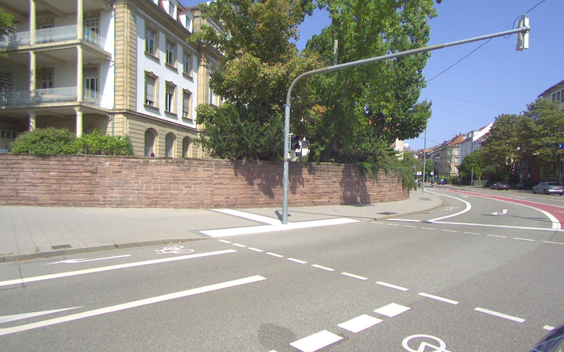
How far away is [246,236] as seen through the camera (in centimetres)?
944

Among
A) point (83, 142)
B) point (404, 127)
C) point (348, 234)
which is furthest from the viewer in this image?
point (404, 127)

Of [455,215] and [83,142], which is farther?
[455,215]

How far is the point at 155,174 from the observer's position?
592 inches

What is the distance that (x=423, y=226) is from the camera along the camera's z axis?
12.0m

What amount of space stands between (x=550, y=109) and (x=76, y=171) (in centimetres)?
6844

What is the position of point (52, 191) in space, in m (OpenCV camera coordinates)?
(-9.86, 0.65, 14.19)

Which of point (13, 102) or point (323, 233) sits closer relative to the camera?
point (323, 233)

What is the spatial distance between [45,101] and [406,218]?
26.1 metres

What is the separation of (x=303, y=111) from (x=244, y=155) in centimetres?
350

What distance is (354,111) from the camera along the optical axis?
19.7 m

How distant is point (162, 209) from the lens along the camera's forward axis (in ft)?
47.6

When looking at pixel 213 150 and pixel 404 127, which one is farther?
pixel 404 127

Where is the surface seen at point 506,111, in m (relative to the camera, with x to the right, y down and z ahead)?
(47.82, -13.25, 73.76)

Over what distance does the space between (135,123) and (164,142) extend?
420 cm

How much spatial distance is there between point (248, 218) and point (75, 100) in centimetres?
1869

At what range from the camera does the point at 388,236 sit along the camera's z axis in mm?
9607

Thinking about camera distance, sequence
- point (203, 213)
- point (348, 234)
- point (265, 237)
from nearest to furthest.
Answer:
point (265, 237) → point (348, 234) → point (203, 213)

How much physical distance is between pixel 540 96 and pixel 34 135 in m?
72.2

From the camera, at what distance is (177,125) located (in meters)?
33.2

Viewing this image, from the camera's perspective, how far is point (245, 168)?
16.5m

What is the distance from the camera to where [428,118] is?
128 ft

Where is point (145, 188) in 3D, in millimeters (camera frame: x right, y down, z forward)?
(-6119, 538, 14938)
